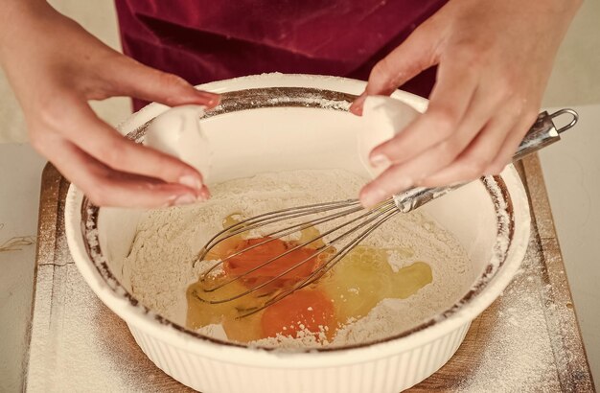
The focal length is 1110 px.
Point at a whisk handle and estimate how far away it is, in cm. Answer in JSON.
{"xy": [526, 148], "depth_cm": 63.0}
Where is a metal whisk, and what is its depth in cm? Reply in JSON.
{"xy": [336, 230], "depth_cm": 71.8}
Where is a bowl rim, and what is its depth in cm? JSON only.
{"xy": [215, 346], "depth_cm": 58.9}
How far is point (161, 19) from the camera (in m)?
0.749
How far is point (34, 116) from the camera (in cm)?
56.5
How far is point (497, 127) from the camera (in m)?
0.569
